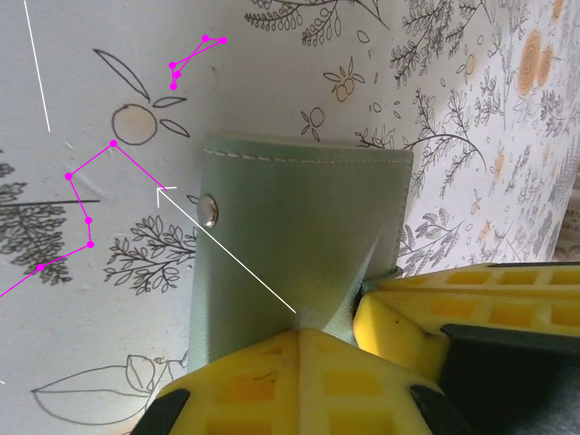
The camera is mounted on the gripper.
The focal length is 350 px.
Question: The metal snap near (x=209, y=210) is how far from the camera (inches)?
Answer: approx. 2.9 inches

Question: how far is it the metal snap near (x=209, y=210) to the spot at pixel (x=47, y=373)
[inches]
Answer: approx. 1.7 inches

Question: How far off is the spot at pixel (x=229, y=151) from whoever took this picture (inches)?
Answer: approx. 2.7 inches

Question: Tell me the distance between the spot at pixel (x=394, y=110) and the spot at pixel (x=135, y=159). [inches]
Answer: approx. 3.8 inches

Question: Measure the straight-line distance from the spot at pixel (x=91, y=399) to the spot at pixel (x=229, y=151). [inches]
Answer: approx. 2.4 inches

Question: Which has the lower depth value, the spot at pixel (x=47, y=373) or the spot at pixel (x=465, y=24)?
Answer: the spot at pixel (x=47, y=373)

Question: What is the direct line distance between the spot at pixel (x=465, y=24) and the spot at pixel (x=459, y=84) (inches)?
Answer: approx. 1.0 inches

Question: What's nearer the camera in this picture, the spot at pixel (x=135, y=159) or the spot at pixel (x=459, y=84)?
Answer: the spot at pixel (x=135, y=159)

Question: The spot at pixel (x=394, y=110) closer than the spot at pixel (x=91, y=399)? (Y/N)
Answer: N

